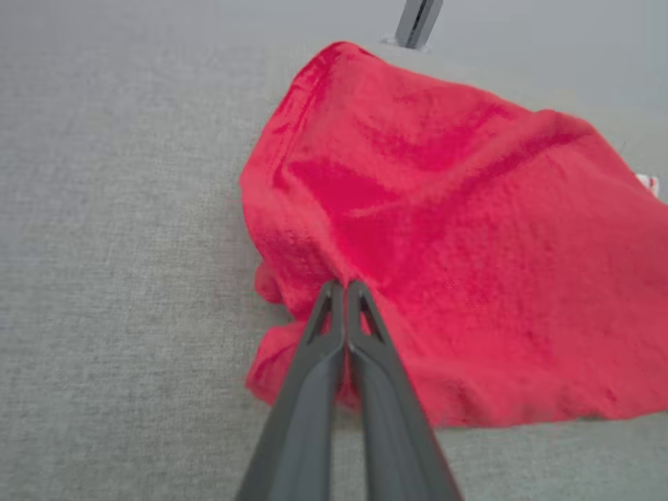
### Check which of pixel (34, 392) and pixel (34, 275) is farther from the camera.
pixel (34, 275)

### Measure how far the garment located at (479, 230) and pixel (34, 392) are from each other. No need to be exact.
199 mm

### How far is the garment located at (479, 230) from me, looking through this camera? No need to be exact.
171 mm

### distance from pixel (490, 179) to pixel (34, 275)? No need to be exact.
217 mm

### 80 mm — is pixel (89, 206) closer than that to the camera?
nope

### Estimate the camera's range to pixel (214, 450). No need to be exact.
122 mm

